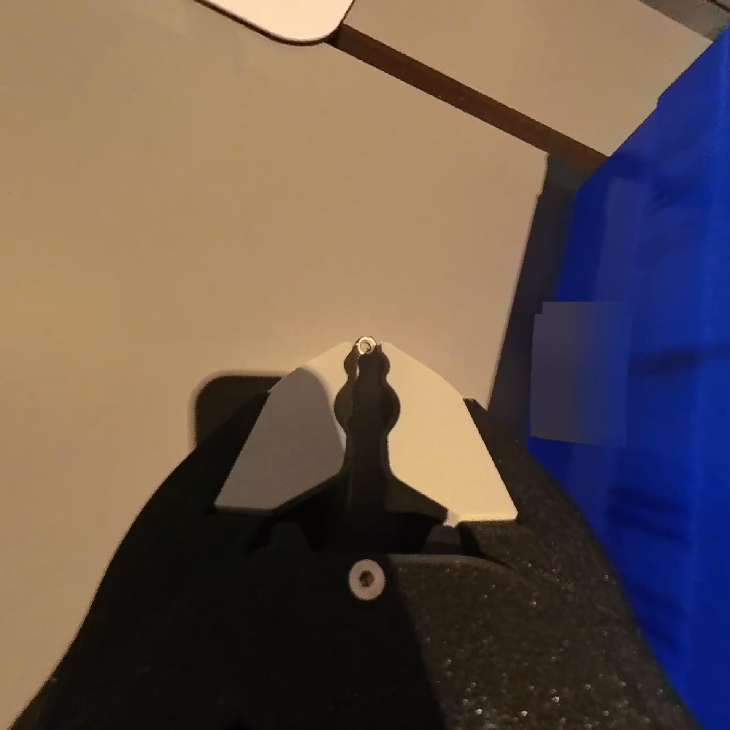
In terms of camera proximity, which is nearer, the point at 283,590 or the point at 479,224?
the point at 283,590

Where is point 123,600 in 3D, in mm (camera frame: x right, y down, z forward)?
(-39, 38, 49)

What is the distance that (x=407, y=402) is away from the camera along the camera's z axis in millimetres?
90

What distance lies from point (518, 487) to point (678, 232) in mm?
114

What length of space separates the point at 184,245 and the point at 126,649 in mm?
151

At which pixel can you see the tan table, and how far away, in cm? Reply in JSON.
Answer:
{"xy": [197, 217], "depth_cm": 14.9}

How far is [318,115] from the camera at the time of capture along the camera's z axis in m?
0.171

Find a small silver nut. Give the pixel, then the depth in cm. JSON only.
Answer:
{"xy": [365, 346], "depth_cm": 15.1}

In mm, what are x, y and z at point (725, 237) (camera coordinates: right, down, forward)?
(107, -38, 91)

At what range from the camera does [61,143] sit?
145 mm

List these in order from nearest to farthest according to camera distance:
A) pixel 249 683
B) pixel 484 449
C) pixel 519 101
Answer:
pixel 249 683
pixel 484 449
pixel 519 101

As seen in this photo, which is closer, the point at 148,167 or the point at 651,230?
the point at 651,230

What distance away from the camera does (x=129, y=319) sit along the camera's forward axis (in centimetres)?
13.6

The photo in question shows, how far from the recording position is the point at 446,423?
0.083m

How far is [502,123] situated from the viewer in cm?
19.2

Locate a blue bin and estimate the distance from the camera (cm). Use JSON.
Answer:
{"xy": [651, 316], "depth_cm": 10.7}

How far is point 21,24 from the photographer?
15.2 cm

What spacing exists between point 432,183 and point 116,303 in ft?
0.564

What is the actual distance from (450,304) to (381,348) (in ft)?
0.216

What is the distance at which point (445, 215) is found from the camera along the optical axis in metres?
0.173
